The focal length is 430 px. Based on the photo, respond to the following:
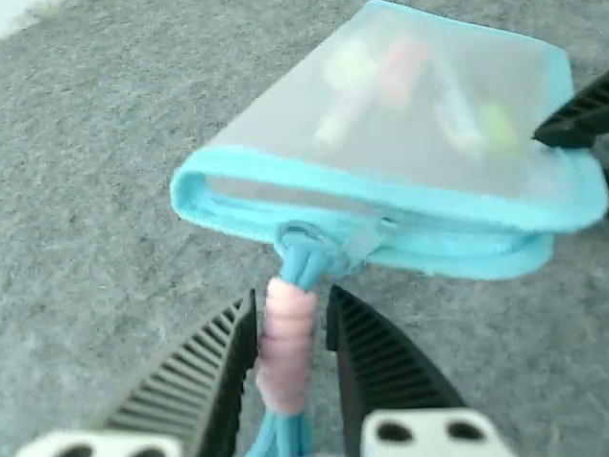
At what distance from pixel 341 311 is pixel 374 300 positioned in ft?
0.265

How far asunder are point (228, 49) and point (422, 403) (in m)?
0.283

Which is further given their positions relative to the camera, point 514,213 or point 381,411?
point 514,213

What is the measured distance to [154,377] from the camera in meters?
0.087

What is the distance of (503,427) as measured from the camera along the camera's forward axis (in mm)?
161

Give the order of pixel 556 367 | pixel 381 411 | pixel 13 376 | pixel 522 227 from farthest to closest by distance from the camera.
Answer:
1. pixel 13 376
2. pixel 556 367
3. pixel 522 227
4. pixel 381 411

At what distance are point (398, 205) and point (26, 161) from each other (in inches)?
9.77

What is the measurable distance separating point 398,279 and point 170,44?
24.2 centimetres

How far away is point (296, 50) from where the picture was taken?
0.293 metres

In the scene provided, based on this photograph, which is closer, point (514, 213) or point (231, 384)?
point (231, 384)

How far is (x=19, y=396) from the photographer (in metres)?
0.191

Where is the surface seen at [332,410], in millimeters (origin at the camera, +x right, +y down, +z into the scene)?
(11, 72, 172)

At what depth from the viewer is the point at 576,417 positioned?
15.9 centimetres

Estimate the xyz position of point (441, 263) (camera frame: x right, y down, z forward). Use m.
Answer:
(0.045, 0.012, 0.144)

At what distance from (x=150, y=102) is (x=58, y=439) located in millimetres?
253

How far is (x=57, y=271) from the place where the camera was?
22.3cm

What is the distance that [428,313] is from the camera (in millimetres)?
186

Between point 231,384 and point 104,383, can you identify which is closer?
point 231,384

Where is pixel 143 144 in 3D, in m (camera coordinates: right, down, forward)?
(-0.098, -0.051, 0.265)

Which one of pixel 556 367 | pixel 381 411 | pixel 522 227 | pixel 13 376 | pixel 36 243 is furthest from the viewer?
pixel 36 243

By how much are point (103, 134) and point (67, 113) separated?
4.0 centimetres

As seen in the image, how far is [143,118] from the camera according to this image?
27.8 centimetres

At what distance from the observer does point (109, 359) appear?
19.5 centimetres
